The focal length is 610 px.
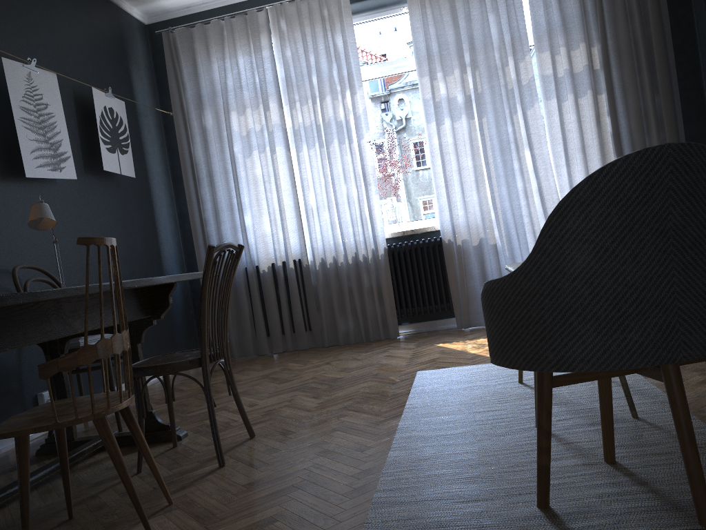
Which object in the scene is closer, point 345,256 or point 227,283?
point 227,283

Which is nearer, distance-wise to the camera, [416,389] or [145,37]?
[416,389]

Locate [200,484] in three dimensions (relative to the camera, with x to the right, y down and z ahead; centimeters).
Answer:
(-52, 71, 208)

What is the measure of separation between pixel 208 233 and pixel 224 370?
2.80 metres

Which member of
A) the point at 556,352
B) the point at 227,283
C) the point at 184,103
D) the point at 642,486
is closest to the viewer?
the point at 556,352

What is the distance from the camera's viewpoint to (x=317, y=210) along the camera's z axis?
4.89m

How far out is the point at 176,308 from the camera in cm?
506

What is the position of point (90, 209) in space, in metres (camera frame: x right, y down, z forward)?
(-1.76, -0.44, 4.09)

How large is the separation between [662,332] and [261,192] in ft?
13.4

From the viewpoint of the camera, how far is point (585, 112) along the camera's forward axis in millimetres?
4490

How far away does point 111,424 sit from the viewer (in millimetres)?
3266

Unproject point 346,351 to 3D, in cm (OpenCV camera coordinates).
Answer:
(-5, 57, 457)

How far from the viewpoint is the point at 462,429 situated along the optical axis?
7.29 feet

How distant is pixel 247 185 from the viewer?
16.5 ft

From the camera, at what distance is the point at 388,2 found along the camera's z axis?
5042 mm

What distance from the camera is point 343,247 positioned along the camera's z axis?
193 inches

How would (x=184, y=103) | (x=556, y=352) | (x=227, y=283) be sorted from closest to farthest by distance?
(x=556, y=352) → (x=227, y=283) → (x=184, y=103)

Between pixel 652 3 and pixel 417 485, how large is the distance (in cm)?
413

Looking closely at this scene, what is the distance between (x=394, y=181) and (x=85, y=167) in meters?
2.35

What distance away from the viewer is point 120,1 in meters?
4.86

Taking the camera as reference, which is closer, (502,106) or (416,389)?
(416,389)

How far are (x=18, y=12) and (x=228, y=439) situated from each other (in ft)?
9.57

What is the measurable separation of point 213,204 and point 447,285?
2027mm
